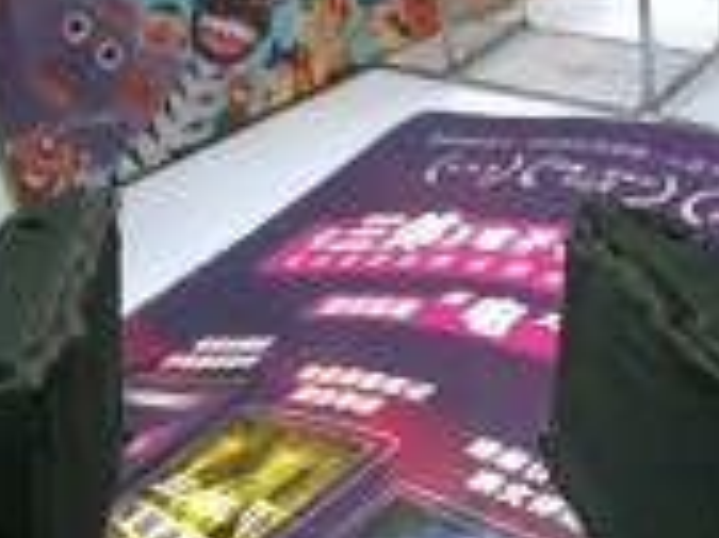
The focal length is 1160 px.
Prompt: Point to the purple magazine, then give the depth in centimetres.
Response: (x=481, y=359), 22.1 centimeters

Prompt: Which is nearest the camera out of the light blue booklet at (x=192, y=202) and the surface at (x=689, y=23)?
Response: not in the image

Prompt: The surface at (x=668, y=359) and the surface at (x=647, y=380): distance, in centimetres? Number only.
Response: 0.4

